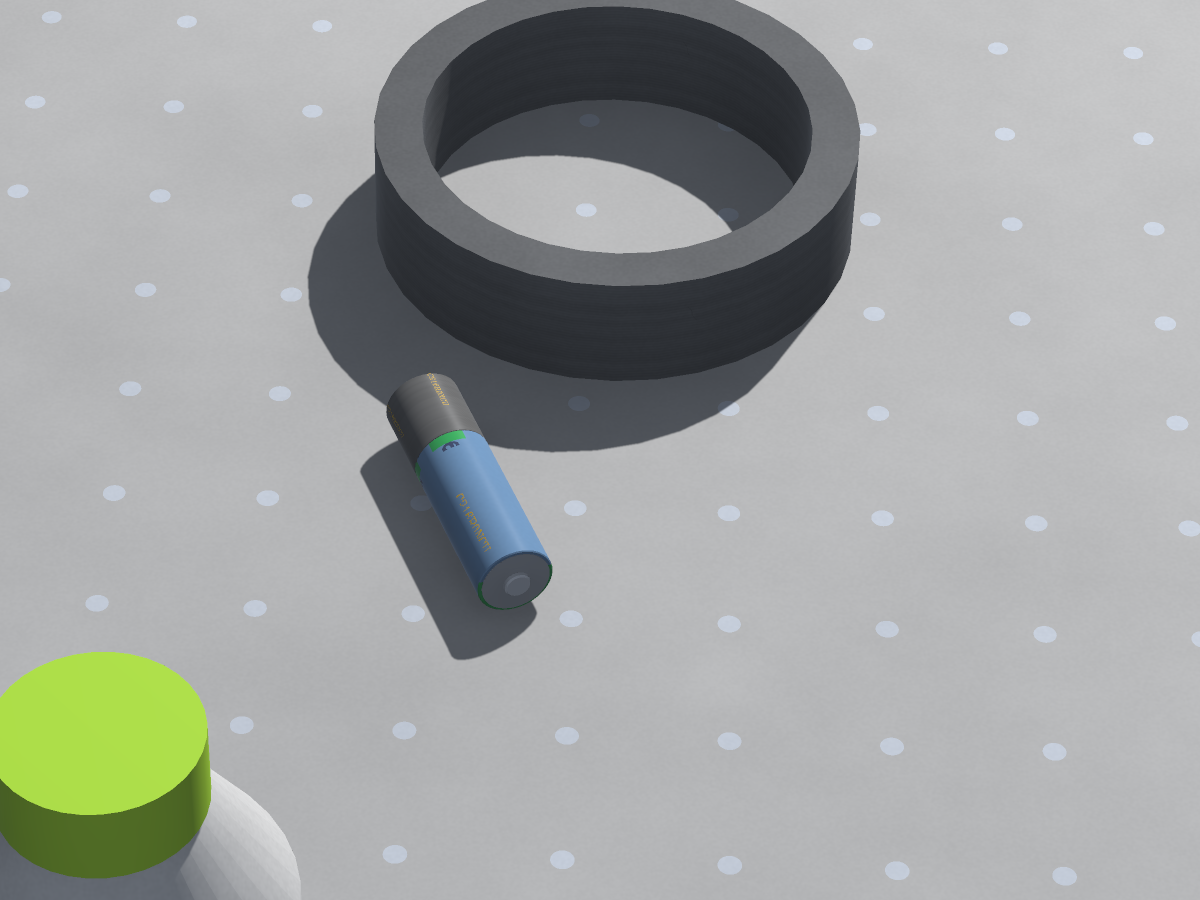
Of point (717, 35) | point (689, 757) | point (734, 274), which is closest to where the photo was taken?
point (689, 757)

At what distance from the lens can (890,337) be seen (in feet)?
2.58

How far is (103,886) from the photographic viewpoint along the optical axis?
55.2 centimetres

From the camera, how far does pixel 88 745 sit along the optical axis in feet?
1.81

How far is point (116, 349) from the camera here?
2.548ft

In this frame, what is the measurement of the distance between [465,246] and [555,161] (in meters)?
0.06

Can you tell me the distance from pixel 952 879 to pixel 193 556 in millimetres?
152

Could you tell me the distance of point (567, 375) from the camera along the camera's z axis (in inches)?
30.47

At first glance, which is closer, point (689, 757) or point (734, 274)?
point (689, 757)

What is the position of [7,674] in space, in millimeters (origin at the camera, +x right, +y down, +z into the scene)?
(-104, 39, 715)

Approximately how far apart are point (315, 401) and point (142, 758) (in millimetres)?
224

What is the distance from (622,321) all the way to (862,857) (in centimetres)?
12.6

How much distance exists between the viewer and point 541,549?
724mm

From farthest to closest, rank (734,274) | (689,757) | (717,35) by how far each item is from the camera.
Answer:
(717,35) → (734,274) → (689,757)

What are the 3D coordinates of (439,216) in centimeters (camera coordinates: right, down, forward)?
(-3.0, -4.4, 77.0)

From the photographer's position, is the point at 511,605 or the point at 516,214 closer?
the point at 511,605

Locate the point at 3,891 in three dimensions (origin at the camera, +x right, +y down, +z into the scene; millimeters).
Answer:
(-82, 60, 557)

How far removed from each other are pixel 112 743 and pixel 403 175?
247mm

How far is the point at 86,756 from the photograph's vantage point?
0.55 metres

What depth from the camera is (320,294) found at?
2.591 ft

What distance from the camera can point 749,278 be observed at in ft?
2.51

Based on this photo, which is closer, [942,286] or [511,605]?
[511,605]

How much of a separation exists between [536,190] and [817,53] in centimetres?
6.2
